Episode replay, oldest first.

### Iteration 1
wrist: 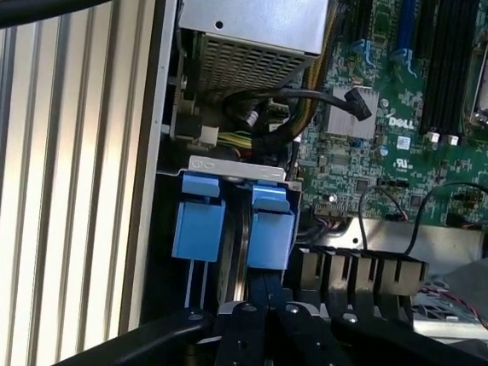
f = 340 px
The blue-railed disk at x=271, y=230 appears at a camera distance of sixteen centimetres.

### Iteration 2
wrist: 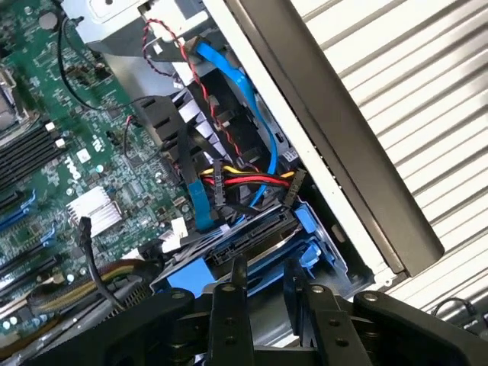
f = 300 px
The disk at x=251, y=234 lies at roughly twenty centimetres from the camera.
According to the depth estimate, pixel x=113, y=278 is twenty-six centimetres from the camera.
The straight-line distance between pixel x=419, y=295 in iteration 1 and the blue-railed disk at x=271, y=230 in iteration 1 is twenty-one centimetres.
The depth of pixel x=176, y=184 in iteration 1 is sixteen centimetres.
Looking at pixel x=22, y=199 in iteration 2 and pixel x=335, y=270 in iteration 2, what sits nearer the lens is pixel x=335, y=270 in iteration 2.
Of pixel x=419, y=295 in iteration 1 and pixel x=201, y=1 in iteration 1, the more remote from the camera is pixel x=419, y=295 in iteration 1.
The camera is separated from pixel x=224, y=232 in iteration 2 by twenty-four centimetres.
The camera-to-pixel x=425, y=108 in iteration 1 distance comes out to thirty-two centimetres.
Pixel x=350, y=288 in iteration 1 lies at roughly twenty-four centimetres from the camera.
